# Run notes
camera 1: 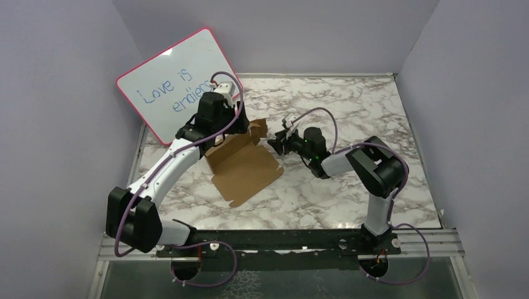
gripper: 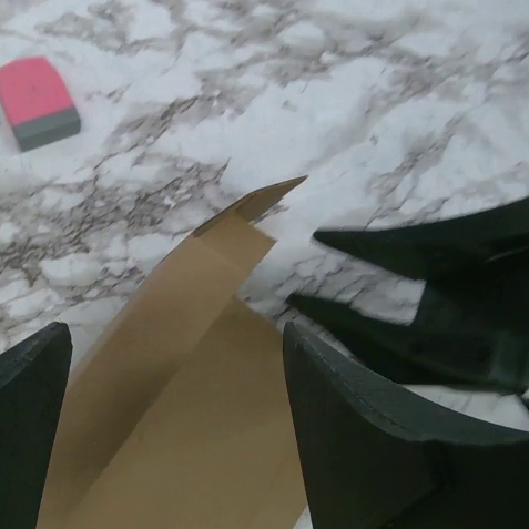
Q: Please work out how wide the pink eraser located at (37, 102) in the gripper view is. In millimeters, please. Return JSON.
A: {"value_mm": 42}
